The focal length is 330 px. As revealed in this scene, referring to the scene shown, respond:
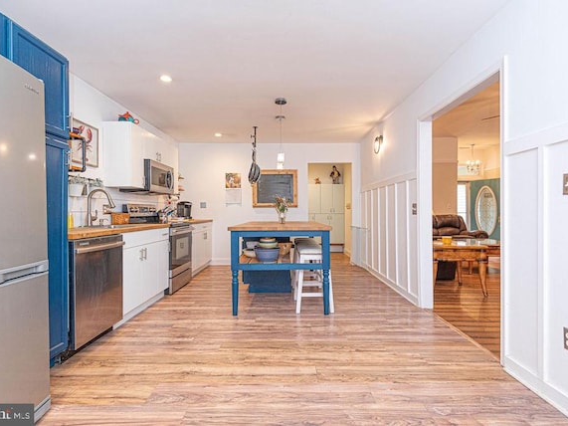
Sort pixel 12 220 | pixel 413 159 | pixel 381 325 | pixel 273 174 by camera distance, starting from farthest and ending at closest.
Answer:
pixel 273 174, pixel 413 159, pixel 381 325, pixel 12 220

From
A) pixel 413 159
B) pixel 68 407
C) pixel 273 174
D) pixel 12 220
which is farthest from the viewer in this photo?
pixel 273 174

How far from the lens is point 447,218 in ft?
19.9

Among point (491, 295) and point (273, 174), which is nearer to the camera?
point (491, 295)

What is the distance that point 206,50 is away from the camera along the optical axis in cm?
279

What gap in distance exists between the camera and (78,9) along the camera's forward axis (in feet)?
7.26

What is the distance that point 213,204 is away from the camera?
6.61 m

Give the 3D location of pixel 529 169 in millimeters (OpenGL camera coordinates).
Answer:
(1453, 256, -1980)

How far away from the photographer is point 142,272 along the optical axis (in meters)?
3.46

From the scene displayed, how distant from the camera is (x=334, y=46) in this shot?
2718 mm

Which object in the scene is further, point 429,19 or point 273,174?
point 273,174

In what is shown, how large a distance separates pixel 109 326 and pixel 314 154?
191 inches

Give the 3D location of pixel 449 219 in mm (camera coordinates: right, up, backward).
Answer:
(2988, -117, -6061)

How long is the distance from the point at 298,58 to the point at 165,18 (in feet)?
3.72

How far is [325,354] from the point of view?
8.01ft

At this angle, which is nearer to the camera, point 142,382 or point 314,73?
point 142,382

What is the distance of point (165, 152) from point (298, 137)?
2.38 meters

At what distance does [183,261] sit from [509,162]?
3.91 m

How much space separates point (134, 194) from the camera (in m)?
4.57

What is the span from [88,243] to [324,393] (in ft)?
6.35

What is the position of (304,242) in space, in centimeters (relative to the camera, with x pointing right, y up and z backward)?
(26, -37, -425)

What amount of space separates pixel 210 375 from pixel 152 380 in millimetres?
352

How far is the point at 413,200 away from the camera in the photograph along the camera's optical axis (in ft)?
12.3
